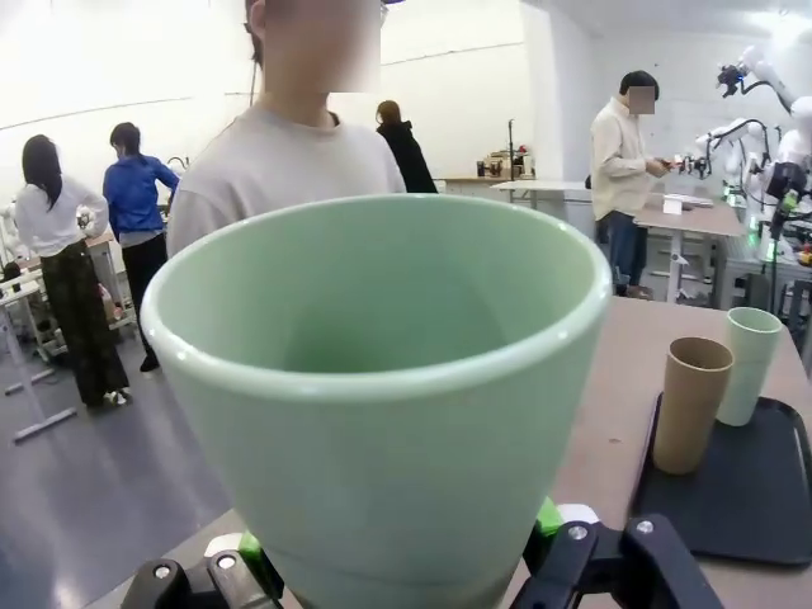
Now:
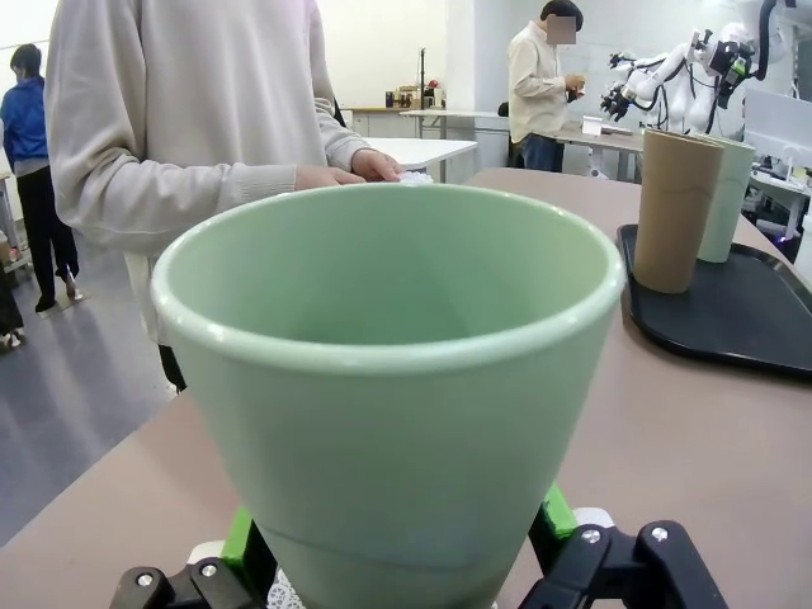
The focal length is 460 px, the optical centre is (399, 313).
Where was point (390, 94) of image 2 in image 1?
[481, 163]
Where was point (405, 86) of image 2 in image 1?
[496, 152]
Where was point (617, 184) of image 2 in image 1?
[679, 310]
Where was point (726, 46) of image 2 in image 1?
[783, 168]
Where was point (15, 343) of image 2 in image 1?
[121, 401]
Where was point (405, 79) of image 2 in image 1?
[495, 147]
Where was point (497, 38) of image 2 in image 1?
[583, 103]
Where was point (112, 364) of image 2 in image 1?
hidden
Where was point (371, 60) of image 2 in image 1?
[461, 128]
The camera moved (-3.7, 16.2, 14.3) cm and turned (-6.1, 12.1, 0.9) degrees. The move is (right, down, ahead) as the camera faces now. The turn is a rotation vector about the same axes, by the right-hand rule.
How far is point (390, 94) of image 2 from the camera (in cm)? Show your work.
Match in image 1: (481, 163)
Lens distortion: too large to triangulate
Depth ≈ 436.1 cm
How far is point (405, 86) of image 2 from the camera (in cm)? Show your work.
Match in image 1: (496, 152)
Lens distortion: too large to triangulate
Depth ≈ 432.2 cm
